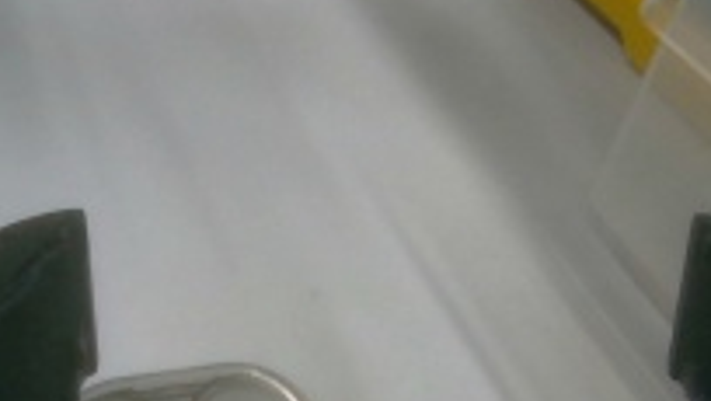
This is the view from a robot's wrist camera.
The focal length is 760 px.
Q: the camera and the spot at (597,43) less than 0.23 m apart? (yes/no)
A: no
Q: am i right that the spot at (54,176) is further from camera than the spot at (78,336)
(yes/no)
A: yes
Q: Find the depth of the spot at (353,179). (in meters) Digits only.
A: 0.245
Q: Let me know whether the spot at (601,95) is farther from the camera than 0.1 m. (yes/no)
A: yes
